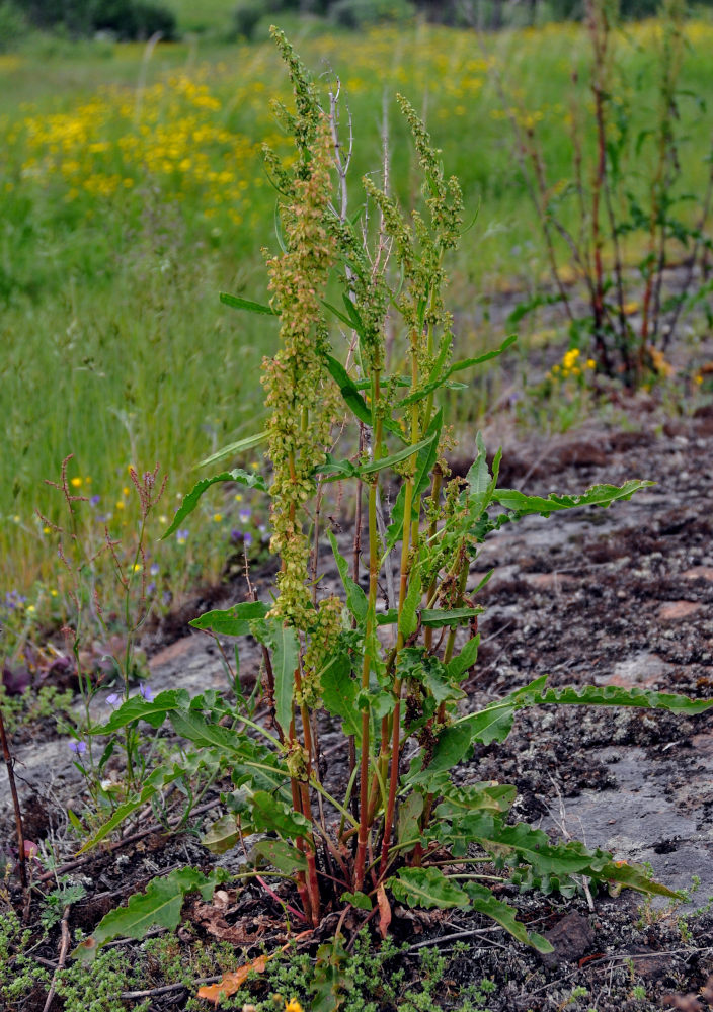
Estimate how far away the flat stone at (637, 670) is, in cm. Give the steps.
Opposite edges: (607, 685), (663, 660)
Real size ≈ 16.7 cm
Size in pixels = √((663 − 607)² + (685 − 660)²) = 61 px
Focal length ≈ 920 px
Depth = focal length × real size / size in pixels = 920 × 16.7 / 61 = 251.9 cm
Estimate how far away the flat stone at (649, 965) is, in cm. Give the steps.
Opposite edges: (628, 962), (671, 962)
Real size ≈ 7.8 cm
Size in pixels = 671 − 628 = 43 px
Depth = focal length × real size / size in pixels = 920 × 7.8 / 43 = 166.9 cm
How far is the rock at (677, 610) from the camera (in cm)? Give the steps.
Opposite edges: (658, 613), (701, 607)
Real size ≈ 13.3 cm
Size in pixels = √((701 − 658)² + (613 − 607)²) = 43 px
Depth = focal length × real size / size in pixels = 920 × 13.3 / 43 = 284.6 cm
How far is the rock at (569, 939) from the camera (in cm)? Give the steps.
Opposite edges: (543, 963), (590, 922)
Real size ≈ 11.6 cm
Size in pixels = √((590 − 543)² + (963 − 922)²) = 62 px
Depth = focal length × real size / size in pixels = 920 × 11.6 / 62 = 172.1 cm
